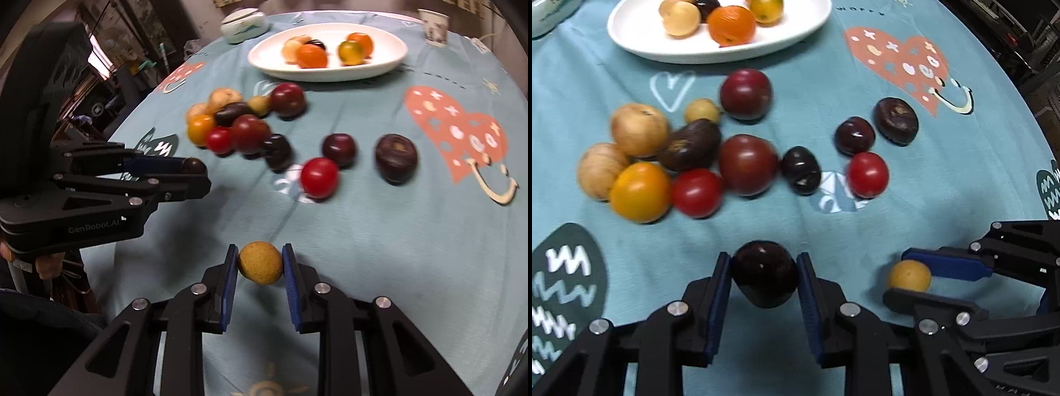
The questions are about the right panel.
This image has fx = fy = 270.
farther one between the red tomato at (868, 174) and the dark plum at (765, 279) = red tomato
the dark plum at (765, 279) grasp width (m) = 0.027
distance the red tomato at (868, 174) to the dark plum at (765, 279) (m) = 0.102
